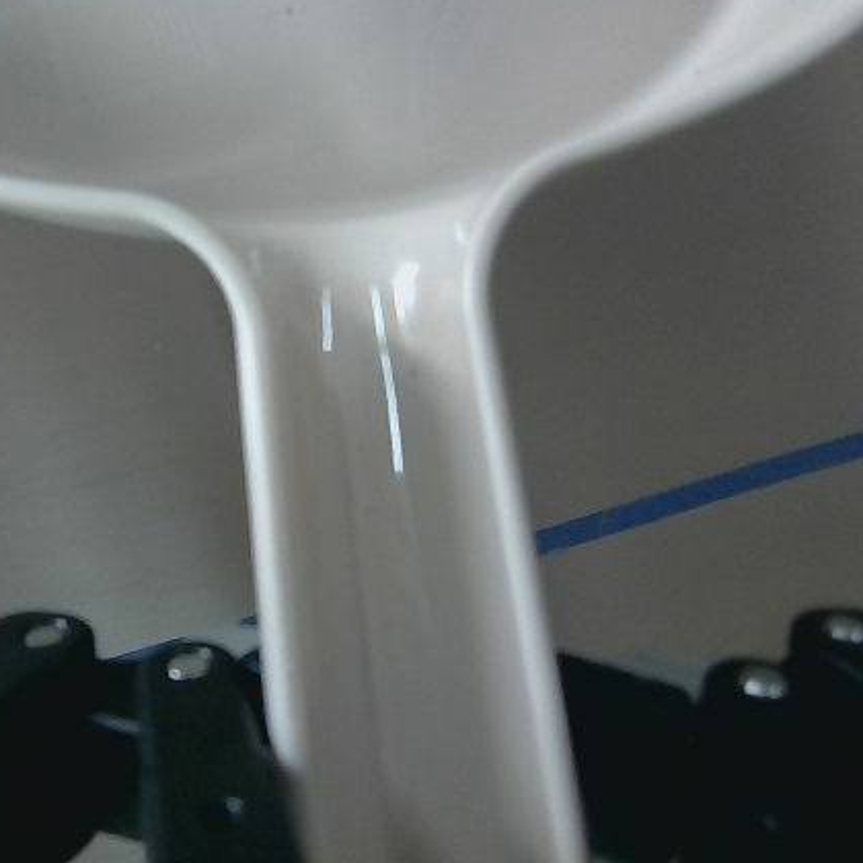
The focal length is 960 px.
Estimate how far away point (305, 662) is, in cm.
10.7
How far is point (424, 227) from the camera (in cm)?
13.2
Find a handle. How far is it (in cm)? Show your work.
Position in the image: (418, 728)
Endpoints: (255, 564), (526, 529)
Size in pixels = sqrt((526 - 255)^2 + (564 - 529)^2) = 273 px
Physical size: about 3.3 cm
Depth = focal length * physical size / size in pixels = 960 * 3.3 / 273 = 11.6 cm
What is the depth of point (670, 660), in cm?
39.7
